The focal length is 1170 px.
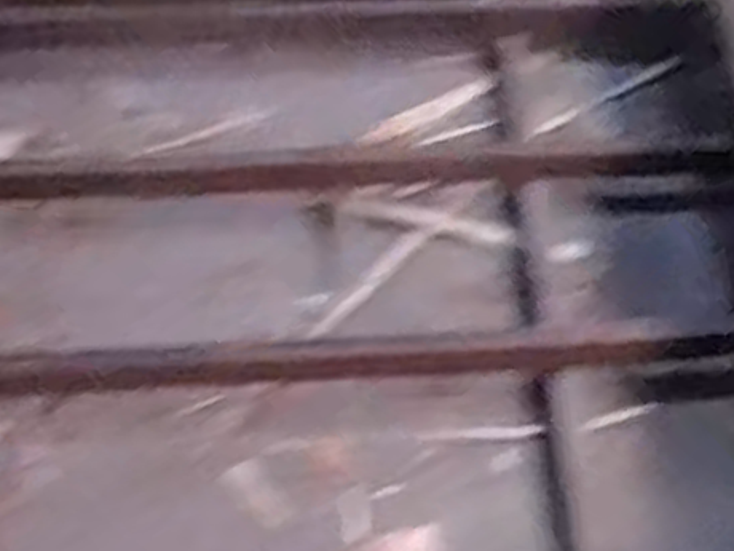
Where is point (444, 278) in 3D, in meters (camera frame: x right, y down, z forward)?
(0.123, 0.006, 1.796)

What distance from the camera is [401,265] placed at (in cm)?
182.7

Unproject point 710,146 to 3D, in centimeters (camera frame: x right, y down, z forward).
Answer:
(59.6, -22.3, 197.9)

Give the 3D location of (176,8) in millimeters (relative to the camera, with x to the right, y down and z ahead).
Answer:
(-332, -477, 2202)

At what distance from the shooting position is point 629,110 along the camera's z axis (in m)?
2.054

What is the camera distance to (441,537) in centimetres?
153.5

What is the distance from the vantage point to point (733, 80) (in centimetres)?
200.4

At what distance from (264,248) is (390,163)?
0.286 meters

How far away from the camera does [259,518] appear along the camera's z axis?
159.2cm

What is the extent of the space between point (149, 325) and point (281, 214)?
276 mm

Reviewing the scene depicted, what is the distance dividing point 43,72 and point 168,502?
2.827 feet

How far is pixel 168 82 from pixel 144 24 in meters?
0.119

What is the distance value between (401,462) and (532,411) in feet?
0.677

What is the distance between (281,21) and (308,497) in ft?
3.138

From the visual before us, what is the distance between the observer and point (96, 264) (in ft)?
5.930

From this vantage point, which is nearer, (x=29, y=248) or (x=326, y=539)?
(x=326, y=539)

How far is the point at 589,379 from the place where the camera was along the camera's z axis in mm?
1701

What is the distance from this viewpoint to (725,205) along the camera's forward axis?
1912 mm

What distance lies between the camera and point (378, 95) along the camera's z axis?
217.3cm
